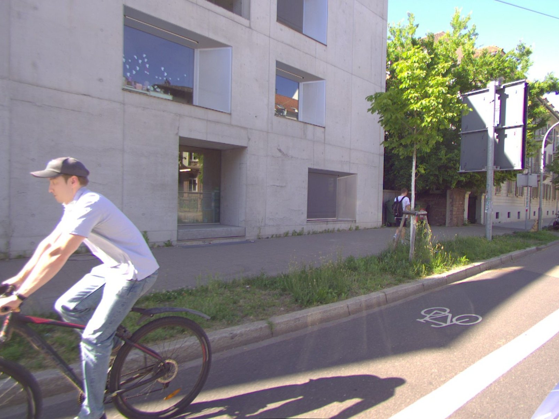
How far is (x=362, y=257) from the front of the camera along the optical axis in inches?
340

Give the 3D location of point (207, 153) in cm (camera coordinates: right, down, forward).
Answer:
(-287, -216, 1392)

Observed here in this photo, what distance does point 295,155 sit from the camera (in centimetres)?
1321

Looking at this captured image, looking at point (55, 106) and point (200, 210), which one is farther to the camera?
point (200, 210)

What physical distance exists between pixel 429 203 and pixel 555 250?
907cm

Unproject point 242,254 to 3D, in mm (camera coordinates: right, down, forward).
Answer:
(-952, 1102, 8948)

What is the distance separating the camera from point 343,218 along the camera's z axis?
15.7 metres

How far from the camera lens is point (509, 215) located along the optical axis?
26.1 metres

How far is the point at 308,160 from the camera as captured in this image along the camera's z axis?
45.0 ft

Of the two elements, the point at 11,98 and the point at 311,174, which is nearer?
the point at 11,98

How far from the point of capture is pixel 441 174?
1749 centimetres

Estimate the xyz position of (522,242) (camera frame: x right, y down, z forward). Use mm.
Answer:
(9228, 1192, 12760)

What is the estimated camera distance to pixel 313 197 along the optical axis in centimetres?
1437

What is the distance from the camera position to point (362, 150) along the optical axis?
1605cm

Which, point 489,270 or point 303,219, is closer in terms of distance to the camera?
point 489,270

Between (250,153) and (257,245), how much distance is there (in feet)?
10.4

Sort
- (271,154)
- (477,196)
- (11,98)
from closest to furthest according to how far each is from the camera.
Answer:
(11,98)
(271,154)
(477,196)

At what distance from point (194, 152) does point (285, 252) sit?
7.39m

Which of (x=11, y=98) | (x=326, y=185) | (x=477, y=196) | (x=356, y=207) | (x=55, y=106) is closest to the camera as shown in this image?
(x=11, y=98)

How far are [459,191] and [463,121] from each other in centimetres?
669

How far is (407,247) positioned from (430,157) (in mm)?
12524

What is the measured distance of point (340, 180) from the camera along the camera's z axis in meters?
15.7

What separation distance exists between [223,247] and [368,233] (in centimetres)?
701
